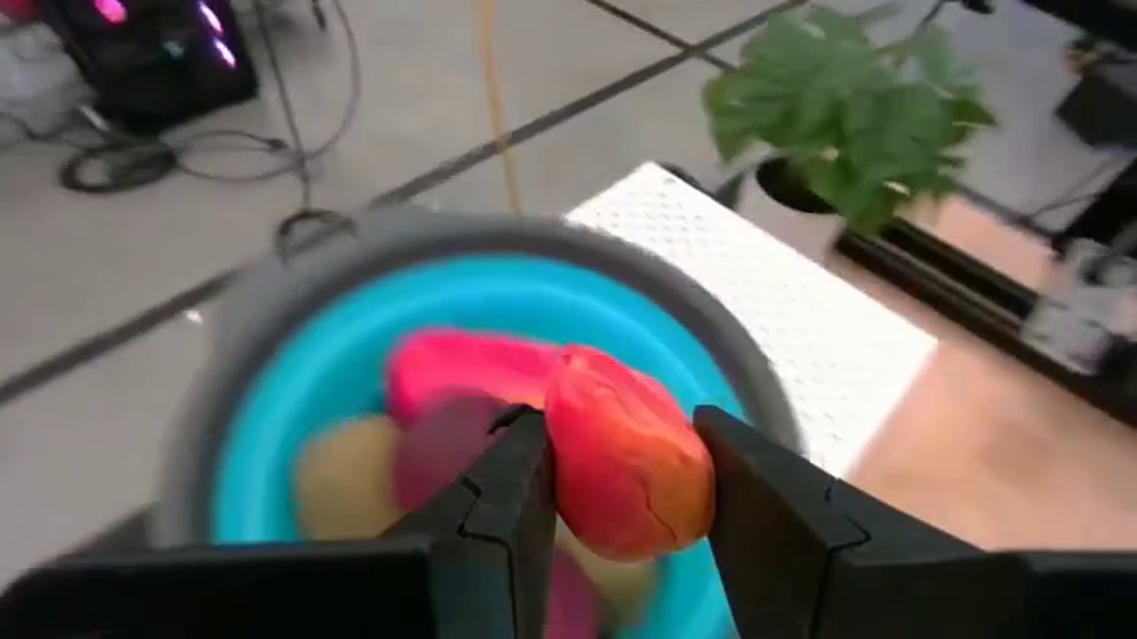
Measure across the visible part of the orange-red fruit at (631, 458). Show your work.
True size: about 3.3 cm
Opposite edges: (619, 363), (644, 557)
Size in the image = sqrt((644 - 619)^2 + (557 - 363)^2) = 196 px
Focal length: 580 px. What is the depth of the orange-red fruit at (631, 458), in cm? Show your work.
Distance from the camera = focal length * true size / size in the image = 580 * 3.3 / 196 = 9.8 cm
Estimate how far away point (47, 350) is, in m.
1.37
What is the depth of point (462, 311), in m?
0.24
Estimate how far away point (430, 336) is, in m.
0.23
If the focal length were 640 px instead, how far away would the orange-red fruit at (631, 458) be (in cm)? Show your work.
Distance from the camera = focal length * true size / size in the image = 640 * 3.3 / 196 = 10.8 cm
